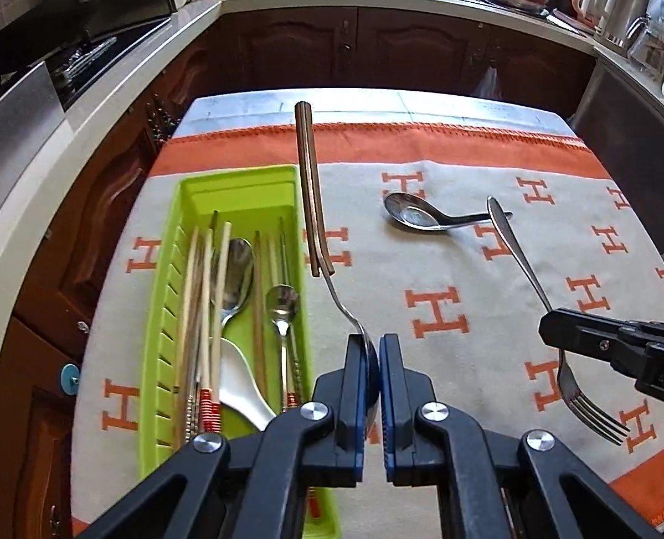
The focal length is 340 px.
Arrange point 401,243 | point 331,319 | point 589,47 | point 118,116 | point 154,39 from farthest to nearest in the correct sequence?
1. point 589,47
2. point 154,39
3. point 118,116
4. point 401,243
5. point 331,319

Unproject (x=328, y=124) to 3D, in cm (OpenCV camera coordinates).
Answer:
(-0.7, -18.9, 41.8)

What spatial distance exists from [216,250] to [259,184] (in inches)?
2.91

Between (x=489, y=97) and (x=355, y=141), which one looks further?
(x=489, y=97)

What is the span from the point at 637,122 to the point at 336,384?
99.5cm

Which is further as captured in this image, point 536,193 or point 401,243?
point 536,193

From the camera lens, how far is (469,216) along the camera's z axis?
0.302 metres

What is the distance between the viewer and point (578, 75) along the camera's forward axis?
0.721 meters

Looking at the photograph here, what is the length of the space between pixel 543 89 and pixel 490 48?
0.781 feet

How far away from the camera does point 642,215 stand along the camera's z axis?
1.936 ft

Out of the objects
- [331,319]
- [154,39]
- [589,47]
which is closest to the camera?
[331,319]

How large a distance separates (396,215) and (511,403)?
0.200 m

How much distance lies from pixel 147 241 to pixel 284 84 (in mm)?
715

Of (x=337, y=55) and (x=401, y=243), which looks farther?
(x=337, y=55)

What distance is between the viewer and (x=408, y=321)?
265 mm

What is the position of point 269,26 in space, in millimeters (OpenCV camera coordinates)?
(-174, -612, 697)

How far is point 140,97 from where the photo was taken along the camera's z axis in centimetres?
42.1

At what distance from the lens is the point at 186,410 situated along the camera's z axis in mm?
206

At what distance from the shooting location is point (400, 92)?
1.617ft

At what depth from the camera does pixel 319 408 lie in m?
0.081

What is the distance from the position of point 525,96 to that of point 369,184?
33.34 inches

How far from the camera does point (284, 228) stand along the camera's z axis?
0.316 metres

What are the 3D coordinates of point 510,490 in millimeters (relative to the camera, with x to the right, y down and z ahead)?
(39, 52, 58)
